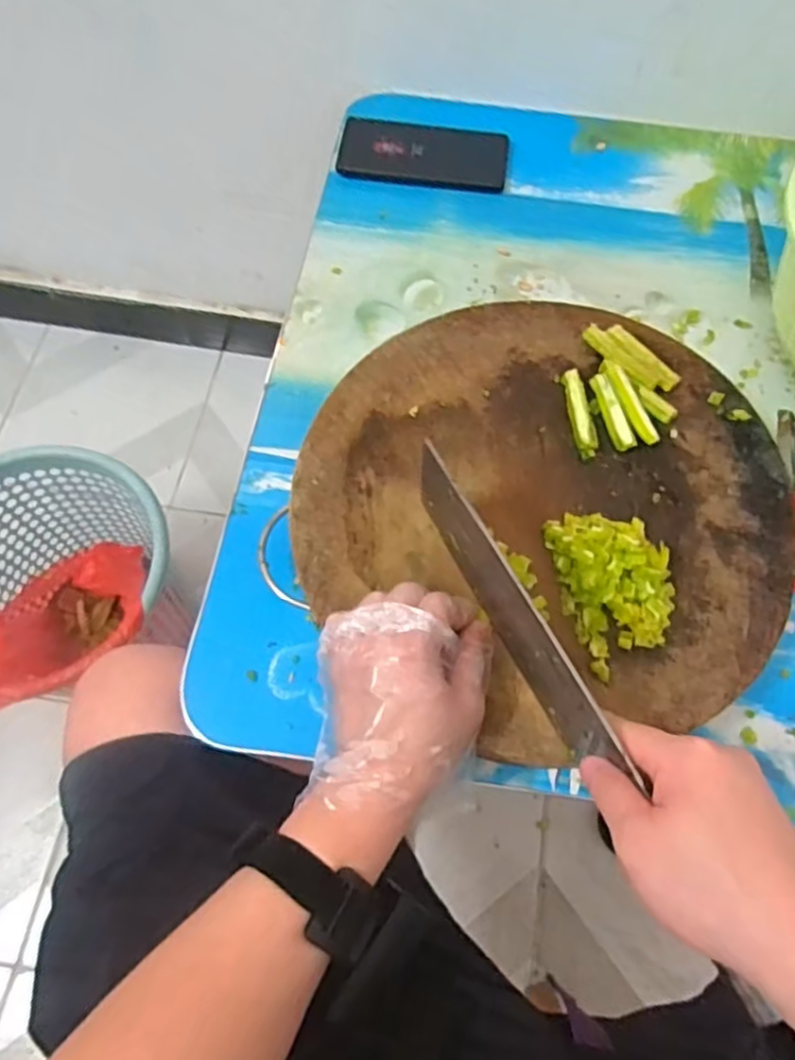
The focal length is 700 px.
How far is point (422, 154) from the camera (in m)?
0.67
